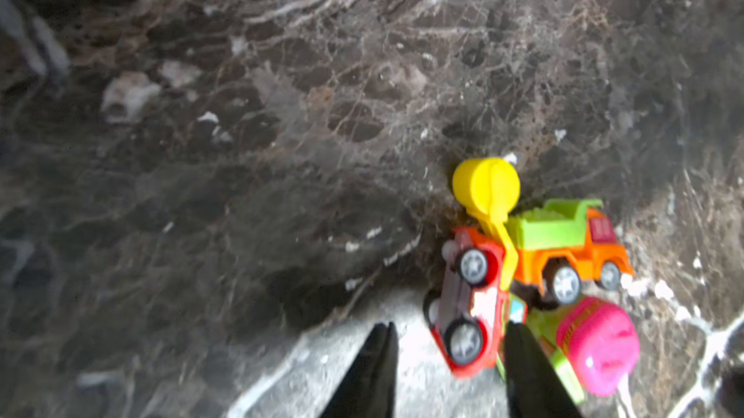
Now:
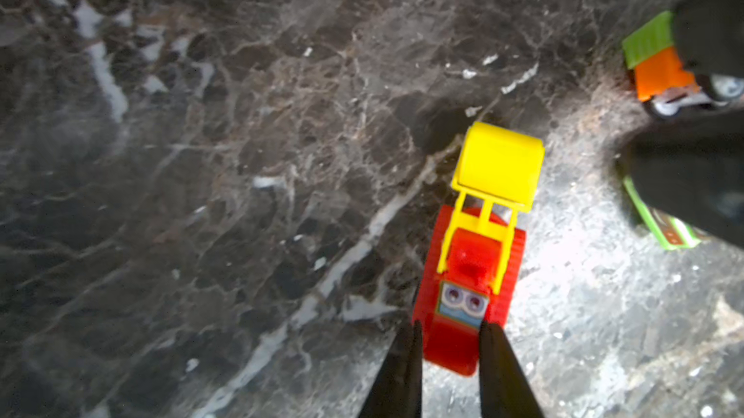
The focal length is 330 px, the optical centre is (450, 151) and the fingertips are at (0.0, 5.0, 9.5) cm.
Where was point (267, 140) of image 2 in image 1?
[103, 328]
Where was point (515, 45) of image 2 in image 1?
[399, 218]
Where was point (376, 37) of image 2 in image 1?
[253, 211]
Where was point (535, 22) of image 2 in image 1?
[420, 197]
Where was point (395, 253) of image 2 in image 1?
out of view
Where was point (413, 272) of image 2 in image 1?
out of view
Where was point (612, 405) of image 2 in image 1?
out of view
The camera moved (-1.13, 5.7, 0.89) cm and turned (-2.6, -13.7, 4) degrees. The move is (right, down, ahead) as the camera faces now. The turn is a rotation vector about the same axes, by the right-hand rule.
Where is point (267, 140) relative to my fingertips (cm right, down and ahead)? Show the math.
Same point in image 1: (103, 328)
Lens distortion: small
Corrected for the turn = (103, 328) rotated by (2.6, 13.7, -4) degrees = (252, 297)
Parallax in y = 297 - 140 = 157 px
Pixels from centre = 297 - 151 = 146 px
Depth = (focal length × move down - pixels from centre × move ahead) / parallax = (330 × 5.7 - 146 × 0.89) / 157 = (1881 - 129.94) / 157 = 1751.06 / 157 = 11.2 cm
Right of the camera = (x - centre x) × depth / focal length = (267 - 450) × 11.2 / 330 = -6.2 cm
Down from the camera = (y - centre y) × depth / focal length = (140 - 151) × 11.2 / 330 = -0.4 cm
Offset = (right, down, depth) - fingertips = (-6.2, -0.4, 11.2) - (0.0, 5.0, 9.5) = (-6.2, -5.4, 1.7) cm
Is that point where the fingertips would close? no
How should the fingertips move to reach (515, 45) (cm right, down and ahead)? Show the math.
Same point in image 1: (399, 218)
Lens distortion: small
Corrected for the turn = (399, 218) rotated by (2.6, 13.7, -4) degrees = (483, 203)
Parallax in y = 203 - 45 = 158 px
Pixels from centre = 203 - 151 = 52 px
Depth = (focal length × move down - pixels from centre × move ahead) / parallax = (330 × 5.7 - 52 × 0.89) / 158 = (1881 - 46.28) / 158 = 1834.72 / 158 = 11.6 cm
Right of the camera ≈ 2.3 cm
Down from the camera ≈ -3.5 cm
Offset = (right, down, depth) - fingertips = (2.3, -3.5, 11.6) - (0.0, 5.0, 9.5) = (2.3, -8.5, 2.1) cm
Is that point where the fingertips would close? no
